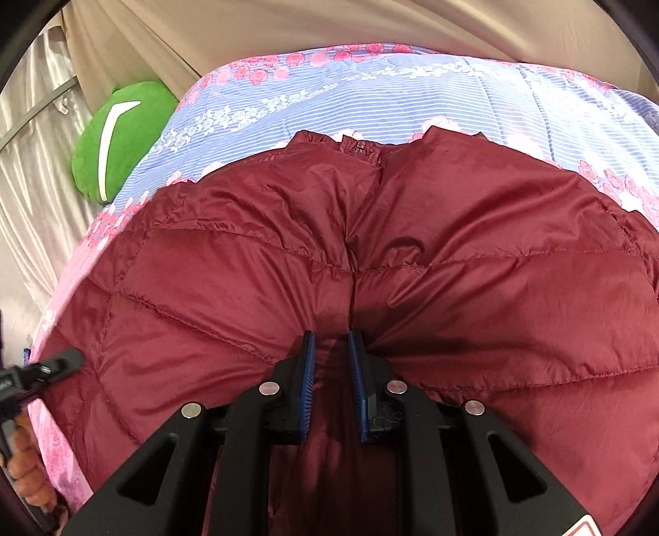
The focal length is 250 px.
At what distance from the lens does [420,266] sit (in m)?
0.113

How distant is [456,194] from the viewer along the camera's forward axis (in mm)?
114

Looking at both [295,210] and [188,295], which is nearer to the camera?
[188,295]

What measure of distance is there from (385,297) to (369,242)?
0.033 m

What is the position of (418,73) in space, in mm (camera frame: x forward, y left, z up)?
(238, -111, 264)

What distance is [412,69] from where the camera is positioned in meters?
0.245

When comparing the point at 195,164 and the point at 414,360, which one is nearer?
the point at 414,360

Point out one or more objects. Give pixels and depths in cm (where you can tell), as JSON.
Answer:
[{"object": "green plush cushion", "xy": [120, 139]}, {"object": "maroon quilted puffer jacket", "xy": [412, 247], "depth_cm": 11.9}]

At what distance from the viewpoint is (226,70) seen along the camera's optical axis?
347mm

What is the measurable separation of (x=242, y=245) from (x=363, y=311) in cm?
7.0

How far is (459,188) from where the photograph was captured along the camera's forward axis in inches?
4.54

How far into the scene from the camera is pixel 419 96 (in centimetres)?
22.0

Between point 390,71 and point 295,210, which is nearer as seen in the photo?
point 295,210

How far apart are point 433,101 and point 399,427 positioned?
0.290 meters

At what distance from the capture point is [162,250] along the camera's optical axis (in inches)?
5.14

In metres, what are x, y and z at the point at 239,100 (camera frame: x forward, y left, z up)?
(0.356, 0.167, 0.317)

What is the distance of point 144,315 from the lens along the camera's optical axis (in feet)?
0.369

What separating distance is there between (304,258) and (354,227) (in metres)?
0.033
